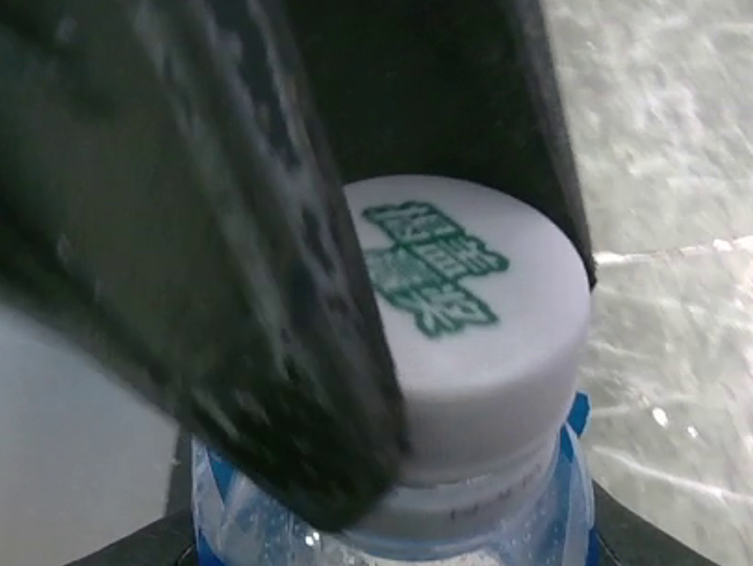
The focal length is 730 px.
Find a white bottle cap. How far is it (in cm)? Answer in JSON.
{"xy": [479, 281], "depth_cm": 6.4}
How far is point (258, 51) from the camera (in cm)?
4.5
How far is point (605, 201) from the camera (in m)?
0.379
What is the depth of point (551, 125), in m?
0.071
